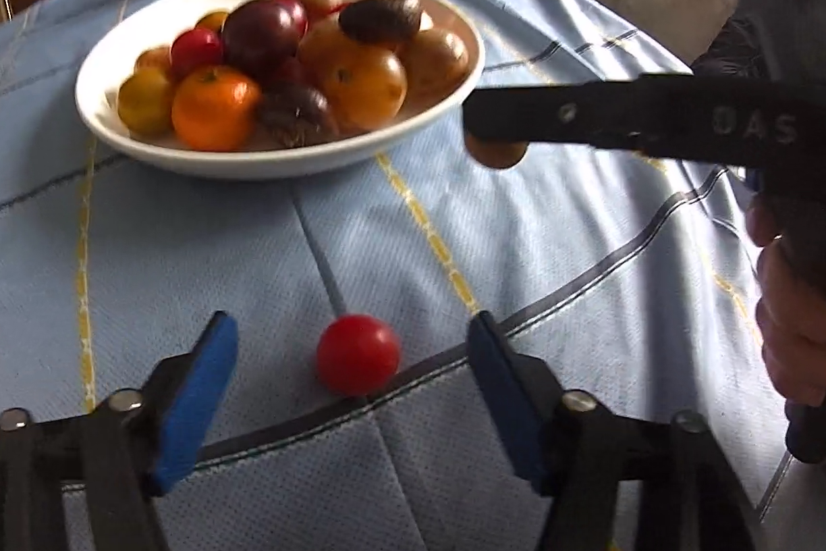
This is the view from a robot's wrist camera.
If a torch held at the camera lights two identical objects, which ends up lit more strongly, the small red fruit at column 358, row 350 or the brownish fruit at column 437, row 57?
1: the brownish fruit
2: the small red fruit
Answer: 2: the small red fruit
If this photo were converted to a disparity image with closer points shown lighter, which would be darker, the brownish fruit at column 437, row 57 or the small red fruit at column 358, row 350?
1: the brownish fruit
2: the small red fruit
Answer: 1: the brownish fruit
